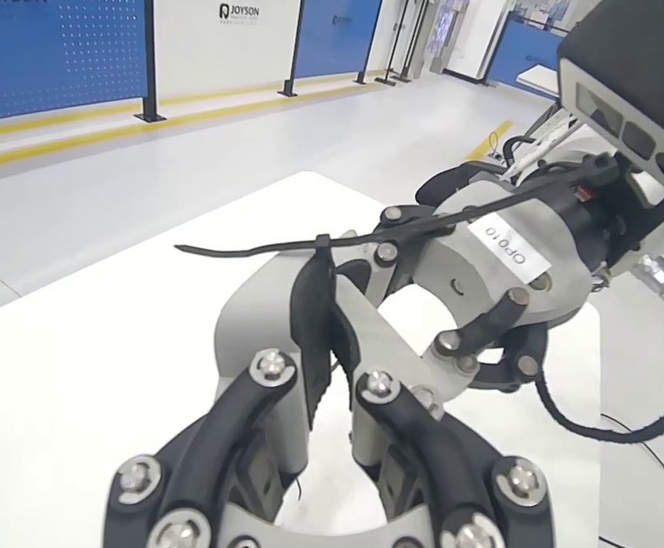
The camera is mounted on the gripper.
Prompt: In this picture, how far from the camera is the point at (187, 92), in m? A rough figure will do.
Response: From the lens, the point at (187, 92) is about 2.54m away.

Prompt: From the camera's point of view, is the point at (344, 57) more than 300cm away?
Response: yes

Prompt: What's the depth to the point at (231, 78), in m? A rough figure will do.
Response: The point at (231, 78) lies at roughly 2.79m from the camera.

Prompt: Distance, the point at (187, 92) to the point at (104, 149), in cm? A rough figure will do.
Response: Taking depth into account, the point at (187, 92) and the point at (104, 149) are 79cm apart.

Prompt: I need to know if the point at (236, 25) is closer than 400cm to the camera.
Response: yes

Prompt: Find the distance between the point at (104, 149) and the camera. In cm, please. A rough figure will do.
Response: Seen from the camera, the point at (104, 149) lies at a depth of 201cm.

